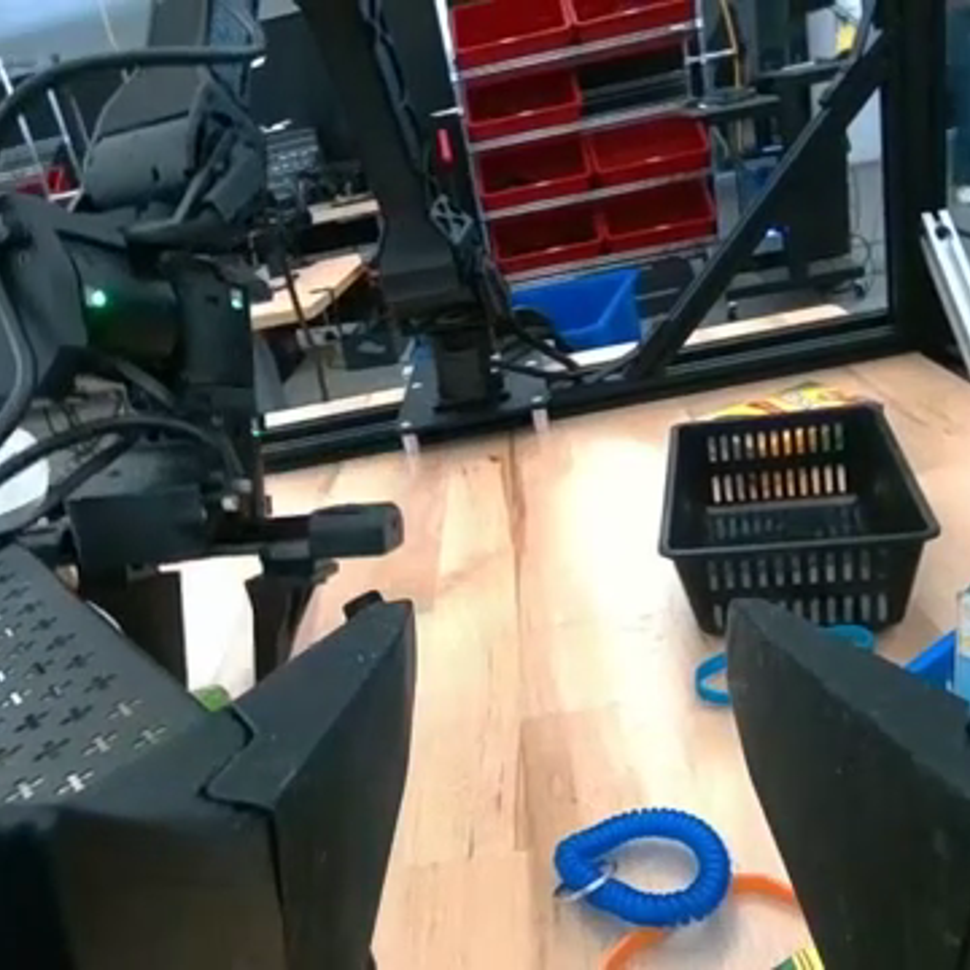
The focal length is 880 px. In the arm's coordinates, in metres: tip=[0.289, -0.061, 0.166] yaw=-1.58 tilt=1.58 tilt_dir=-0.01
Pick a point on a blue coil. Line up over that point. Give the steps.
Blue coil: at (680, 906)
Going straight down, the gripper lands: below the picture
Offset right in the picture ≈ 0.013 m
Offset up in the picture ≈ 0.109 m
Picture right, in the arm's axes = (cos(yaw), sin(yaw)) = (cos(-1.58), sin(-1.58)) = (-0.009, -1.000)
Picture up, in the arm's axes = (-sin(yaw), cos(yaw)) = (1.000, -0.009)
Move = offset right × picture right + offset up × picture up = 0.013 × (-0.009, -1.000) + 0.109 × (1.000, -0.009) = (0.109, -0.014) m
Goal = tip + move = (0.289, -0.061) + (0.109, -0.014) = (0.398, -0.075) m
Distance to move = √(0.109² + (-0.014)²) = 0.110 m
Lined up before moving (within 0.02 m)? 0.110 ≥ 0.02, so no
